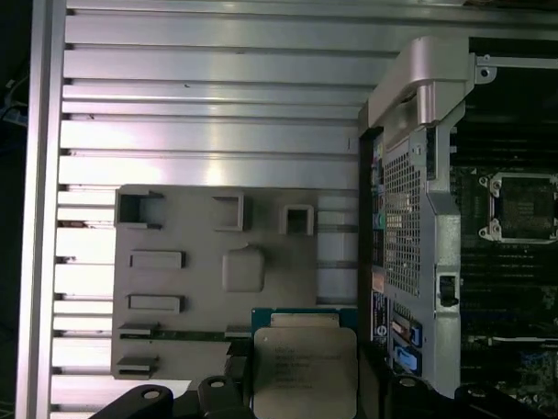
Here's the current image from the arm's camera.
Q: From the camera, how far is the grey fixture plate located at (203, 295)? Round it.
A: approx. 39 cm
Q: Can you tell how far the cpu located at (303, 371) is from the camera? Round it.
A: approx. 14 cm
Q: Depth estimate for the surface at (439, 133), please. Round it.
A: approx. 25 cm
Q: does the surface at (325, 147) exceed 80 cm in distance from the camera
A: nope
